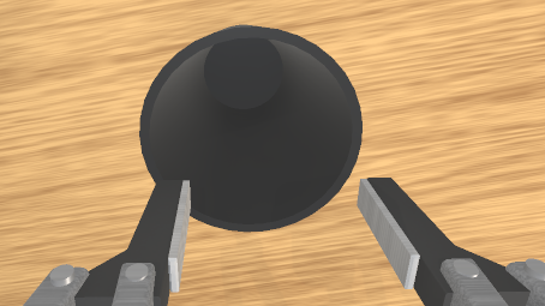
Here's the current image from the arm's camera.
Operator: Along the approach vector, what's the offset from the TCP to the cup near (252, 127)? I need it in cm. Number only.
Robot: 6.4
